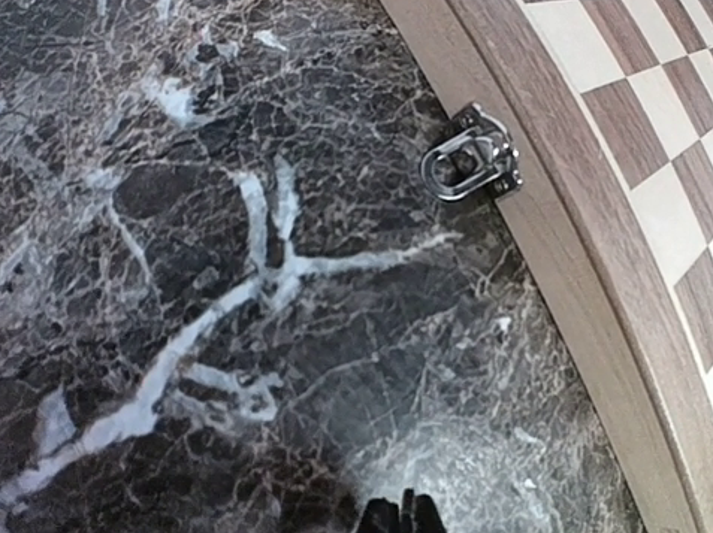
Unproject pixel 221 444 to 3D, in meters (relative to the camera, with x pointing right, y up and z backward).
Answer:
(-0.028, -0.036, -0.099)

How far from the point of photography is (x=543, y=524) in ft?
0.404

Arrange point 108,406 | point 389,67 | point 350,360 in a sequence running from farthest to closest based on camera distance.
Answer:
point 389,67, point 350,360, point 108,406

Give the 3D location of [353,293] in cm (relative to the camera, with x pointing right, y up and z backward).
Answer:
(-0.1, -0.6, -11.7)

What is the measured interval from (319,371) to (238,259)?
30 millimetres

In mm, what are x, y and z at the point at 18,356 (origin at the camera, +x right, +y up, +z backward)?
(-67, -18, -86)

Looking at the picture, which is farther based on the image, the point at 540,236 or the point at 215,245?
the point at 540,236

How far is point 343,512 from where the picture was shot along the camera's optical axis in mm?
104

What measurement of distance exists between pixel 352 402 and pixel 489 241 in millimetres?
57

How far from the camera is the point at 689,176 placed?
142mm

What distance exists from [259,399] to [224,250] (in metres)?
0.032

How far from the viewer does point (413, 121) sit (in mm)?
133

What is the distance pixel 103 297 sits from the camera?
3.75 inches

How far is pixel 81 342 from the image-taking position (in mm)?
92

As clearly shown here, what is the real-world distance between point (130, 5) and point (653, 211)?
152 mm

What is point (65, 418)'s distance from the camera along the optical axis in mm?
87

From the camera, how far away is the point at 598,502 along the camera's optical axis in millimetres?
132

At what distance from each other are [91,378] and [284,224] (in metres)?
0.053

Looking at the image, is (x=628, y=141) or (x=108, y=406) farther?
(x=628, y=141)

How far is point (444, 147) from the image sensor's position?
13.1 centimetres

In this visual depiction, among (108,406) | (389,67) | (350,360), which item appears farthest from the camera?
(389,67)
